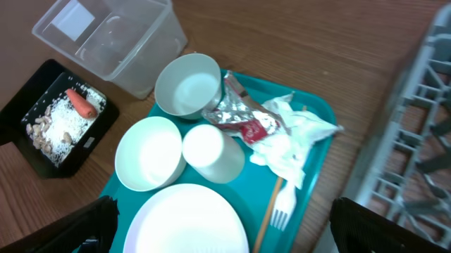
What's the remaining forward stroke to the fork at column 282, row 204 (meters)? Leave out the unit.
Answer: 0.161
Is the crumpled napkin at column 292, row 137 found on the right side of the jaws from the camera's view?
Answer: yes
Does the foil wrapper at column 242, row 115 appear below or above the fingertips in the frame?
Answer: above
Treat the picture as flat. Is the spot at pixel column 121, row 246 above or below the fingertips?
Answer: below
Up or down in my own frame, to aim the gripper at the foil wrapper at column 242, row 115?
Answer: down
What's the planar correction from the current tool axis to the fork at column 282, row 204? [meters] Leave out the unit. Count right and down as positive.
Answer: [0.078, 0.150]
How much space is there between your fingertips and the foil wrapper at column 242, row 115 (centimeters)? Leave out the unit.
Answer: 22.9
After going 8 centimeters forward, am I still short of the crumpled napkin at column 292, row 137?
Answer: yes
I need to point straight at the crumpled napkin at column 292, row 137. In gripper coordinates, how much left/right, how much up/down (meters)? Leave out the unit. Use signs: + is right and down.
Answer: [0.093, 0.073]
